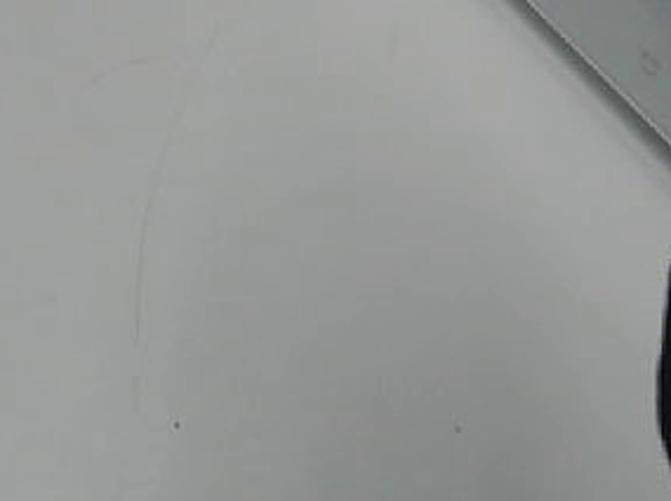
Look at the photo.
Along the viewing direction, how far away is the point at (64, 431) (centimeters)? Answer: About 37.3 centimeters.
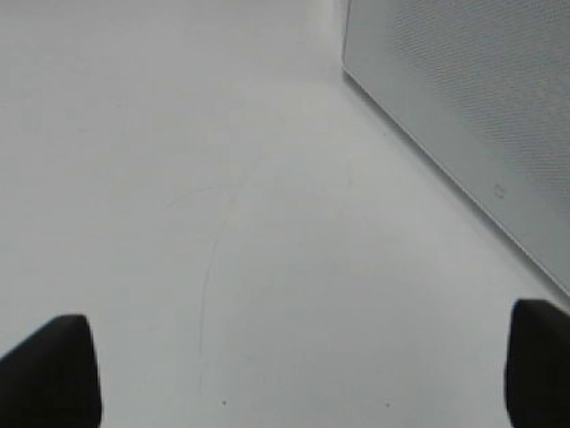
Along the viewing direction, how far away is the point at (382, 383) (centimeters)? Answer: About 37.6 centimeters.
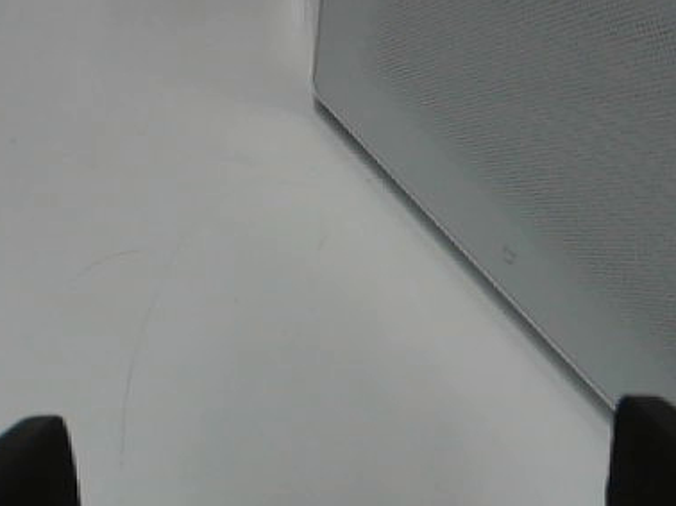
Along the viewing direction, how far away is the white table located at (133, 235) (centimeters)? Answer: About 46.7 centimeters.
